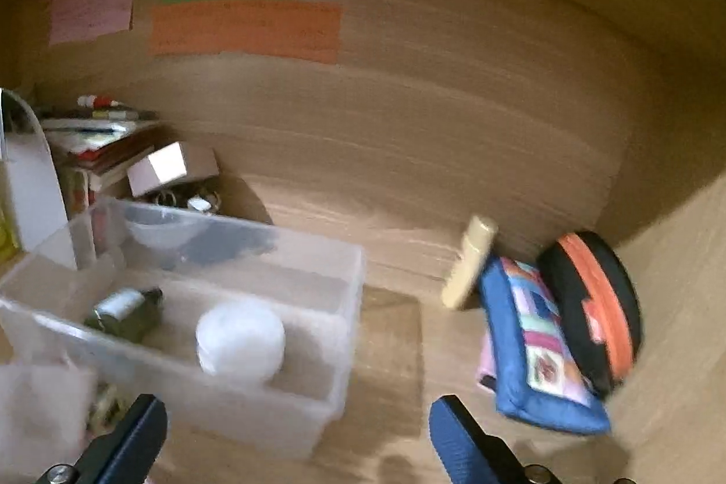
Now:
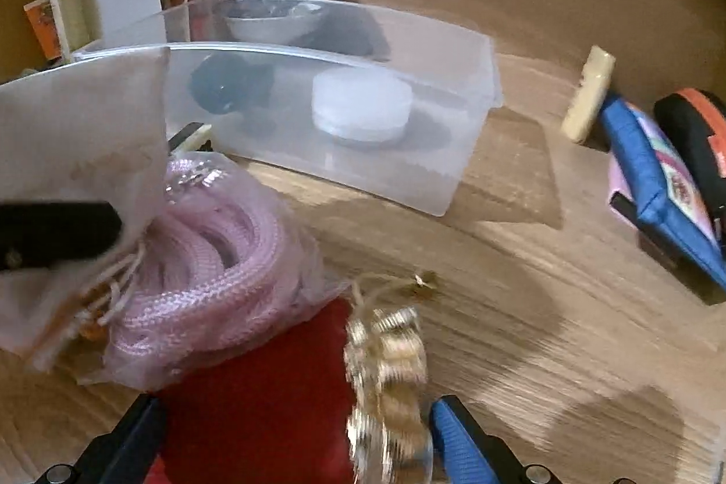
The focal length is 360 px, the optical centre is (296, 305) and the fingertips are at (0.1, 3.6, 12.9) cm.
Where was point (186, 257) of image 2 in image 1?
out of view
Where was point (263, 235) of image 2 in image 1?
out of view
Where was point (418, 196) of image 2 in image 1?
[287, 445]
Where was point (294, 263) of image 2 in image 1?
out of view
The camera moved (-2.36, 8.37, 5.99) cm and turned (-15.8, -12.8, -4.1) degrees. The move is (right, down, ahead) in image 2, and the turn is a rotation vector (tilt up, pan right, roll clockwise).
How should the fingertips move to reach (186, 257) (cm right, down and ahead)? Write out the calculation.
In image 1: out of view, so can't triangulate
Depth ≈ 11.3 cm
Right of the camera = (x − centre x) × depth ÷ focal length = (186 − 296) × 11.3 ÷ 360 = -3.5 cm
Down from the camera = (y − centre y) × depth ÷ focal length = (257 − 305) × 11.3 ÷ 360 = -1.5 cm
From the fingertips = (right, down, depth) − fingertips = (-3.5, -1.5, 11.3) − (0.1, 3.6, 12.9) = (-3.6, -5.1, -1.6) cm
Between the fingers? no
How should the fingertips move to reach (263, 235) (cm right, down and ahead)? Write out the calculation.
In image 1: out of view, so can't triangulate
Depth ≈ 11.2 cm
Right of the camera = (x − centre x) × depth ÷ focal length = (263 − 296) × 11.2 ÷ 360 = -1.0 cm
Down from the camera = (y − centre y) × depth ÷ focal length = (235 − 305) × 11.2 ÷ 360 = -2.2 cm
From the fingertips = (right, down, depth) − fingertips = (-1.0, -2.2, 11.2) − (0.1, 3.6, 12.9) = (-1.1, -5.8, -1.7) cm
Between the fingers? no
